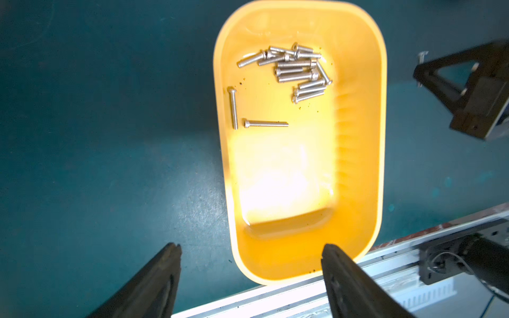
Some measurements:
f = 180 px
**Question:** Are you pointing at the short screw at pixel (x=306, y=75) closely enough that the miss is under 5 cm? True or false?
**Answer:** false

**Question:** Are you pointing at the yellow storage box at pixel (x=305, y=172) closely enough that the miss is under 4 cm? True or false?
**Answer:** false

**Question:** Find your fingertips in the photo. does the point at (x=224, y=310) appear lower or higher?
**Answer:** lower

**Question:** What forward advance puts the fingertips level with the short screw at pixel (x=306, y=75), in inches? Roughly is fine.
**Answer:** 7 in

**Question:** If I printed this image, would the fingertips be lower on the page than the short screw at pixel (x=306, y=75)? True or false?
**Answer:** true

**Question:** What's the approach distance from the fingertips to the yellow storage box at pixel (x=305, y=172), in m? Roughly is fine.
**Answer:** 0.14 m

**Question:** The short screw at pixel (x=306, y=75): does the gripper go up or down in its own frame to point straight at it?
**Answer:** up

